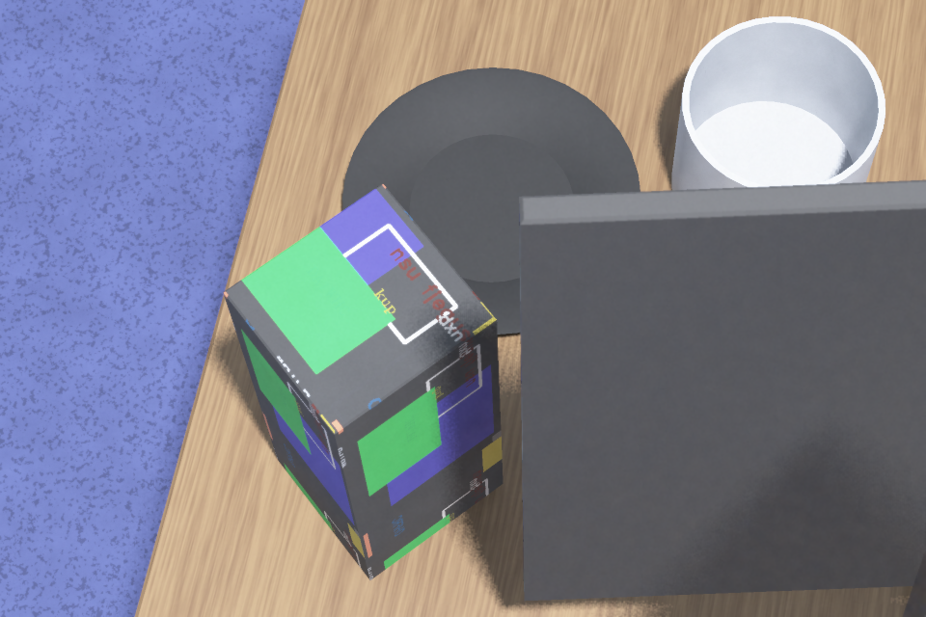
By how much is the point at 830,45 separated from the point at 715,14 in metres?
0.101

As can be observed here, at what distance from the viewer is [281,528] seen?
0.953 m

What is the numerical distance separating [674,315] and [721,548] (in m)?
0.224

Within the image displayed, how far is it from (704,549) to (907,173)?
0.294 metres

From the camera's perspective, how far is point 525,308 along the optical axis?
585mm

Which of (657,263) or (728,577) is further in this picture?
(728,577)

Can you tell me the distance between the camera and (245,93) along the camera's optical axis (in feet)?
6.038

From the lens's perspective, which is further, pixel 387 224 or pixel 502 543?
pixel 502 543

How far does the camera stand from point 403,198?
101.1 centimetres

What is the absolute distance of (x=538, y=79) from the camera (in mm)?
1025

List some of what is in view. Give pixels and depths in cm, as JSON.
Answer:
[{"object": "box", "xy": [374, 378], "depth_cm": 77.8}]

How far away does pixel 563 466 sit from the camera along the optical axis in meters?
0.706

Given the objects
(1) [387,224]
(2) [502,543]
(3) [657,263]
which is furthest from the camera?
(2) [502,543]

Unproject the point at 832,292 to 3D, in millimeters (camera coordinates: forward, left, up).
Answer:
(581, -101, 4)

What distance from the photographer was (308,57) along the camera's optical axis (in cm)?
105.1

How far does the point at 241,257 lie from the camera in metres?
1.008

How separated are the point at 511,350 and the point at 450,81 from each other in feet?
0.455

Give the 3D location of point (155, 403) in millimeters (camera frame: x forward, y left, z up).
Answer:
(1727, 250, -77)
